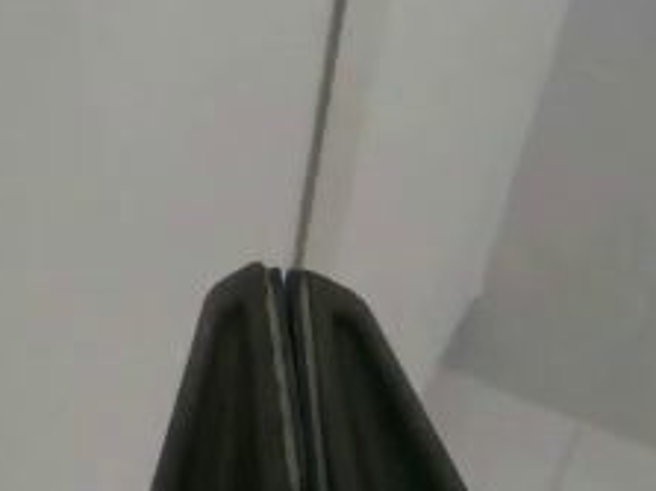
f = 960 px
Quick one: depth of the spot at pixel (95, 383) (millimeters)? 307
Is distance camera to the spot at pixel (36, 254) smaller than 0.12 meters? nope
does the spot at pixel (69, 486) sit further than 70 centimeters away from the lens nope
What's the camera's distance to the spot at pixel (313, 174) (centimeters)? 47.6
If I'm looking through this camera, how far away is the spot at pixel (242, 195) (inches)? 15.2
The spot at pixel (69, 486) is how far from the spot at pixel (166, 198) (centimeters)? 10.2
